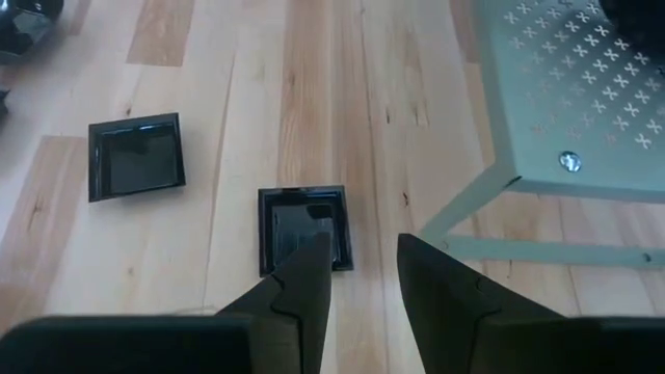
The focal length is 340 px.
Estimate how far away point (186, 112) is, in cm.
27.5
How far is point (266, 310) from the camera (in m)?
0.060
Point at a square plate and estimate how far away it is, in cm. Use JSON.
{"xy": [304, 224], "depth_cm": 24.2}
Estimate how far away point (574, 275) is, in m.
0.261
